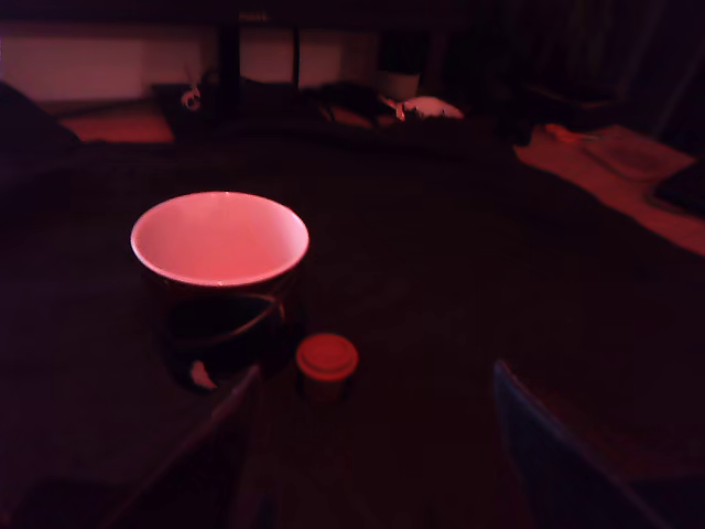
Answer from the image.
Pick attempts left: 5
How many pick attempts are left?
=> There are 5 pick attempts left.
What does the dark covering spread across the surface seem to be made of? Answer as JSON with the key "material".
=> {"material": "fabric"}
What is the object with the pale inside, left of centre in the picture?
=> A bowl
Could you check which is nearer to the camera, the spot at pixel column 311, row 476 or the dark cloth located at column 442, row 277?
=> spot at pixel column 311, row 476
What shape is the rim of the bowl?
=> Round
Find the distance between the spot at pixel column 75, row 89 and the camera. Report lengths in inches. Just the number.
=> 22.9
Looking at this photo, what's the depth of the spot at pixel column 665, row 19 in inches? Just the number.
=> 34.7
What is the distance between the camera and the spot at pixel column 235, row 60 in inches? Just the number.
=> 24.0
